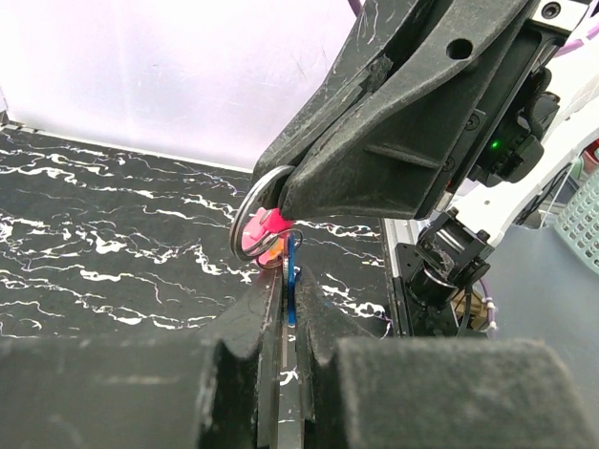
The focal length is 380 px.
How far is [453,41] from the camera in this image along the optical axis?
0.124m

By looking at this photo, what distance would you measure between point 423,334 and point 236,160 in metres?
0.469

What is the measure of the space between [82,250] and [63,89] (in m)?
0.357

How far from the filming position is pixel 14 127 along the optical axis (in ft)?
2.241

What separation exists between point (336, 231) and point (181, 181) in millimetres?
286

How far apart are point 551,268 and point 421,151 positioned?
2.190 feet

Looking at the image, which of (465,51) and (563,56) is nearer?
(465,51)

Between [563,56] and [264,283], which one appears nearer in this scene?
[264,283]

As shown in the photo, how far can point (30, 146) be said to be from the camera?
2.130ft

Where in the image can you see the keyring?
(260, 232)

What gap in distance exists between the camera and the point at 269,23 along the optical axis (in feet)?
1.906

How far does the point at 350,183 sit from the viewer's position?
0.123 metres

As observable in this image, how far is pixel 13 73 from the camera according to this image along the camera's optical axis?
0.665 m

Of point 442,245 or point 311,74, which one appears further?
point 311,74

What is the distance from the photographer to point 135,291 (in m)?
0.479

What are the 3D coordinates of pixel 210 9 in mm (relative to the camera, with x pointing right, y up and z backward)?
(-137, 333, -573)

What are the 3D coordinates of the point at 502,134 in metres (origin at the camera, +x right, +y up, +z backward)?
(0.135, 0.060, -0.250)

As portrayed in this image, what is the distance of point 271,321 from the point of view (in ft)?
0.291
